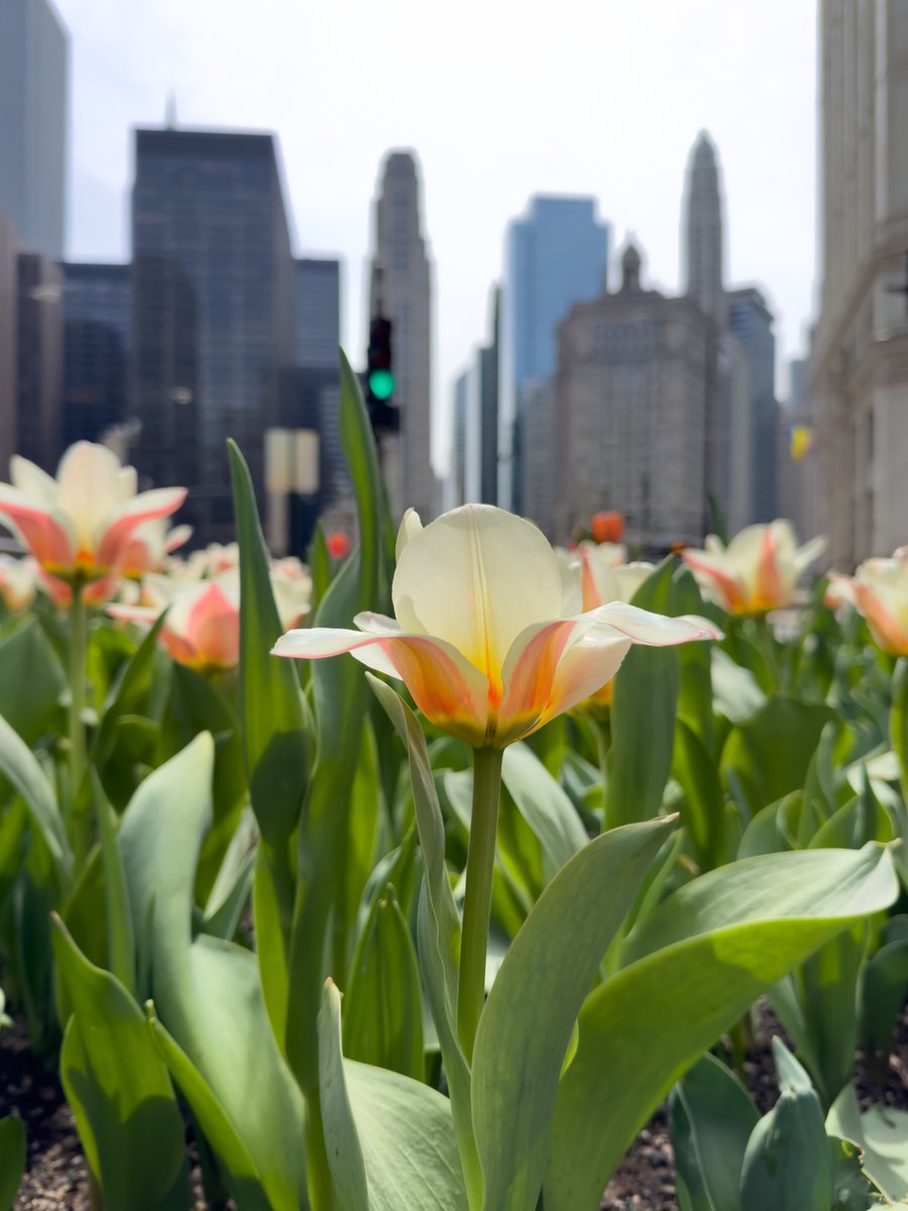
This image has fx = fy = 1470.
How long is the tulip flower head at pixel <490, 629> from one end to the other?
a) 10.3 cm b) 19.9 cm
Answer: a
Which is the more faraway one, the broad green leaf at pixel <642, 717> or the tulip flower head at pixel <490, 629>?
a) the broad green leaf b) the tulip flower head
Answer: a
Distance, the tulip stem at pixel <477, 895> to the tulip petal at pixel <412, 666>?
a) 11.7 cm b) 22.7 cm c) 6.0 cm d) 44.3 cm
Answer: c
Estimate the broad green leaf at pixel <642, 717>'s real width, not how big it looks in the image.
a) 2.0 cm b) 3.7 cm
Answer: a
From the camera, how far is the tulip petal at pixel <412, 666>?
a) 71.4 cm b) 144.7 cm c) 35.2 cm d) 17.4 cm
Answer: c
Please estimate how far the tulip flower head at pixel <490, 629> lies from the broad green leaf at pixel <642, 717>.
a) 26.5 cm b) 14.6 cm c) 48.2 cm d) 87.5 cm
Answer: b
